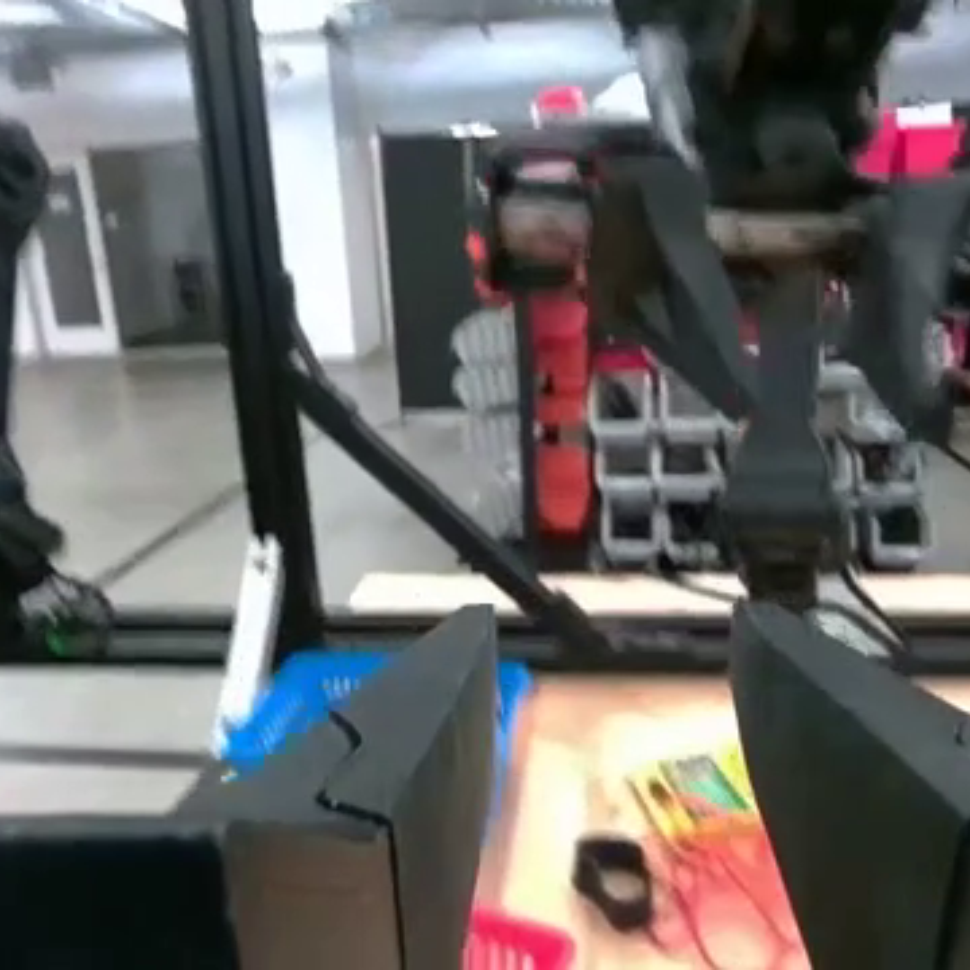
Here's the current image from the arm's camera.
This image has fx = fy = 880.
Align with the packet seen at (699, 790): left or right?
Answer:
Right
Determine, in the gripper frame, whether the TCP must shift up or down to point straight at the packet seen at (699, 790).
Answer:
Down
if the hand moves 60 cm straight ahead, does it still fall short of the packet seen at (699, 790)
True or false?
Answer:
False
